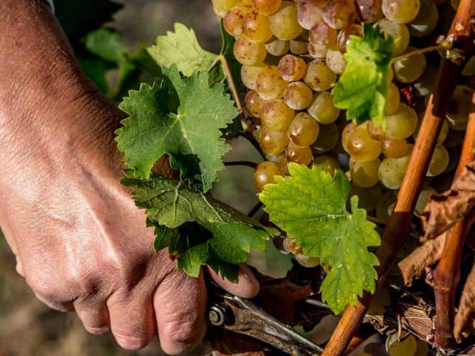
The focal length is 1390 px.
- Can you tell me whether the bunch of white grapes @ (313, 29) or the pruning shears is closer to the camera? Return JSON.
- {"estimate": "bunch of white grapes"}
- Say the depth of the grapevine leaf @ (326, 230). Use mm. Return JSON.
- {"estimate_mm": 624}
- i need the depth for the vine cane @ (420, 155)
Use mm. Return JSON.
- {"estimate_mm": 594}
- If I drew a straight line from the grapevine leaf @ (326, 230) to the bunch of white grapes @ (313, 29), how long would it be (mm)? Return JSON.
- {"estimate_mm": 89}
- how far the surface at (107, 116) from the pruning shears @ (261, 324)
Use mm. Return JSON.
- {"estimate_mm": 133}
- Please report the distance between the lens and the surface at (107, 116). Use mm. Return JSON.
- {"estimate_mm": 712}
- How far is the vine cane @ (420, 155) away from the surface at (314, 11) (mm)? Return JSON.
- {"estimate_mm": 80}
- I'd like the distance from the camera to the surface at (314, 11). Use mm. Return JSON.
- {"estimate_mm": 610}
